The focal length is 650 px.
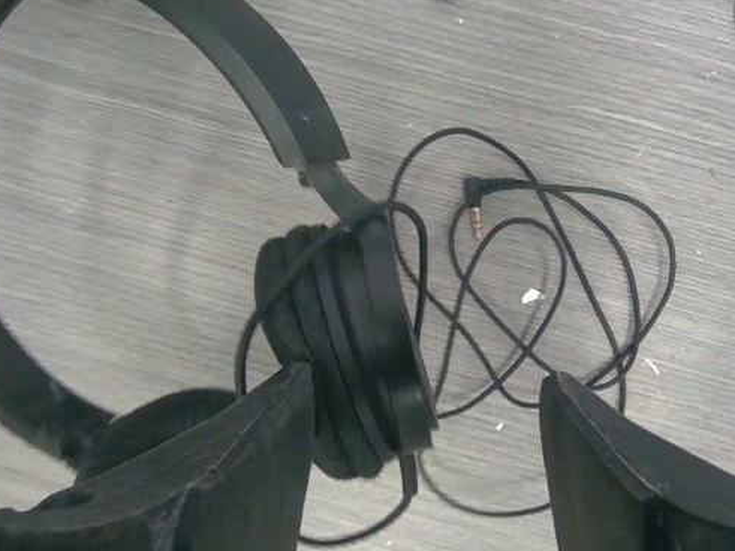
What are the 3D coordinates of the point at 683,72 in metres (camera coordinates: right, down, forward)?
(0.145, -0.093, 0.286)

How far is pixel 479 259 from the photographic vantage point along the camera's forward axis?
0.300 m

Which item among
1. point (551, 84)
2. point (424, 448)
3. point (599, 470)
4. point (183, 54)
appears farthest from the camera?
point (183, 54)

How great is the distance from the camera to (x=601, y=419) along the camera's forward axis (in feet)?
0.340

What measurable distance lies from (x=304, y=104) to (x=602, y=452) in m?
0.105

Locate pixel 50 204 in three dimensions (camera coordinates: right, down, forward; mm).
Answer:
(-150, -33, 329)

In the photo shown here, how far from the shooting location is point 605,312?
0.958ft

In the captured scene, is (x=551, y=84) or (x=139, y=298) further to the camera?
(x=139, y=298)

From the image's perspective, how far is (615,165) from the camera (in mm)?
291

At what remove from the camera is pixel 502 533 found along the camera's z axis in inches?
11.79

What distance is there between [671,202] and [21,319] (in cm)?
31.5

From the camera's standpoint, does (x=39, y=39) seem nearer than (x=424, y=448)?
No

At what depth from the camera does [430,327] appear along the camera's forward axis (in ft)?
0.998

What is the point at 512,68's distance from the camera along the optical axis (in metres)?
0.297

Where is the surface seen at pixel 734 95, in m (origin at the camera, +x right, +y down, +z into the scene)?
(0.168, -0.083, 0.283)

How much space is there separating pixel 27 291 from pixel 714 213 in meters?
0.329

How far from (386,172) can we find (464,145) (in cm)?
3.8

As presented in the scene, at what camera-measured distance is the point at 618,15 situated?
0.290 metres

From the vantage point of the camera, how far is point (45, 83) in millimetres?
329

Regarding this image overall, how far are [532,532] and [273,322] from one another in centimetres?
20.4

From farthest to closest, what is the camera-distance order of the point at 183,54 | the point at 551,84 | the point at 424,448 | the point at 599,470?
the point at 183,54
the point at 551,84
the point at 424,448
the point at 599,470

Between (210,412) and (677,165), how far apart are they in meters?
0.228
